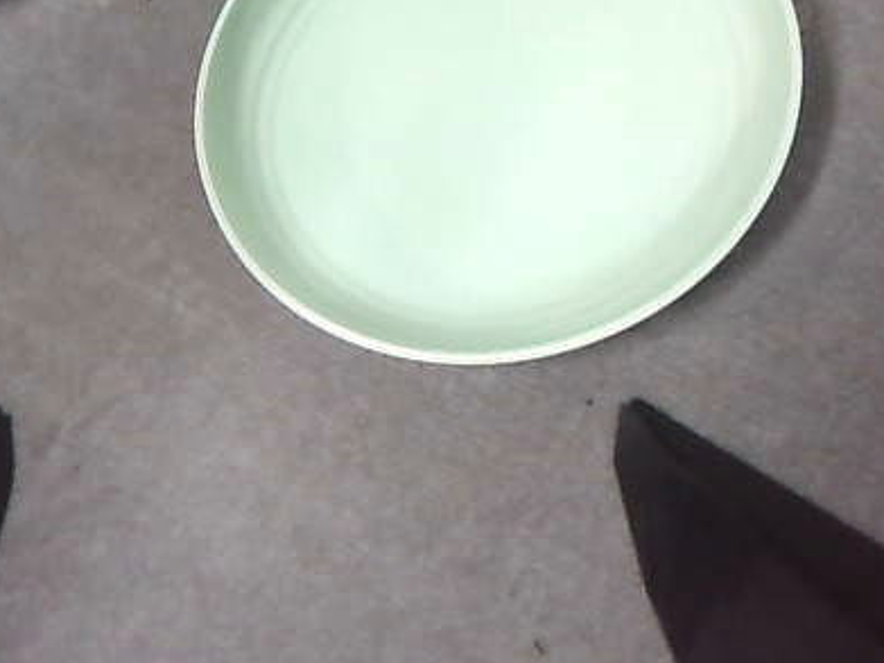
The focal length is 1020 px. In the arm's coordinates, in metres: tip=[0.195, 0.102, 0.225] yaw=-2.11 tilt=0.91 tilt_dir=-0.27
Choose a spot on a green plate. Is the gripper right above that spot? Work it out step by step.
Green plate: at (505, 75)
Going straight down, the gripper lands at: (536, 616)
Error right in the picture ≈ 0.007 m (as if seen from straight overhead; perspective puts the point's pixel left of the landing spot)
Error up in the picture ≈ 0.175 m
Picture right, in the arm's axes = (cos(yaw), sin(yaw)) = (cos(-2.11), sin(-2.11)) = (-0.513, -0.858)
Picture up, in the arm's axes = (-sin(yaw), cos(yaw)) = (0.858, -0.513)
Move = error right × picture right + error up × picture up = 0.007 × (-0.513, -0.858) + 0.175 × (0.858, -0.513) = (0.147, -0.096) m
Target = tip + move = (0.195, 0.102) + (0.147, -0.096) = (0.342, 0.006) m
Length of the move = √(0.147² + (-0.096)²) = 0.176 m
Lined up (within 0.02 m)? 0.176 ≥ 0.02, so no
